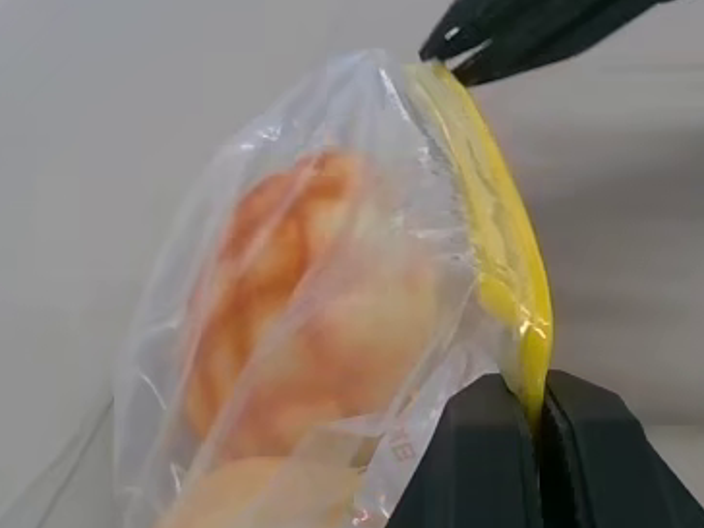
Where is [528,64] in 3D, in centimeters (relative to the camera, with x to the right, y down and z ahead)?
(4.9, -5.4, 21.0)

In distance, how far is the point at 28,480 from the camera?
0.248 meters

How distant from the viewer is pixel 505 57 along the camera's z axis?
20.7 cm

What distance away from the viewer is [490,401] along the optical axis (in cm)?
8.1

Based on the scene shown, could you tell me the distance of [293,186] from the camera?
7.84 inches

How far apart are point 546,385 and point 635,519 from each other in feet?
0.081

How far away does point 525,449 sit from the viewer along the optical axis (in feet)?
0.238

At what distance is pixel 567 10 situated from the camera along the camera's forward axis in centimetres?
19.9

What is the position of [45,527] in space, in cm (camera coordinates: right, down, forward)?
(-9.1, 7.9, 23.3)

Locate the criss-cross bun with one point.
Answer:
(298,283)

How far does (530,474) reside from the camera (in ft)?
0.228

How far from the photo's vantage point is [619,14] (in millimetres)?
202
